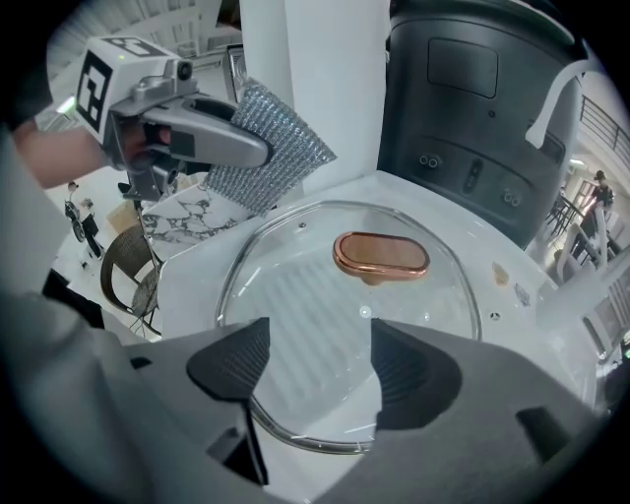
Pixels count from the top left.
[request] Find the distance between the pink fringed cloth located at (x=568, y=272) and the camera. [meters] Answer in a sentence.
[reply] I'd need a view that shows the pink fringed cloth, and this one doesn't.
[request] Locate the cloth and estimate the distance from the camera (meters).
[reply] (x=287, y=152), 0.112 m
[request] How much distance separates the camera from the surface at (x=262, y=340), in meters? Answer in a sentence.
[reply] The camera's distance to the surface at (x=262, y=340) comes out to 0.088 m.
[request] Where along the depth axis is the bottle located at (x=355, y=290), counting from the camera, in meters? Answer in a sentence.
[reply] I can't find the bottle in this picture.
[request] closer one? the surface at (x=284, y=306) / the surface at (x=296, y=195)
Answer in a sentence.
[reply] In this photo, of the surface at (x=284, y=306) and the surface at (x=296, y=195), the one closer to the camera is the surface at (x=284, y=306).
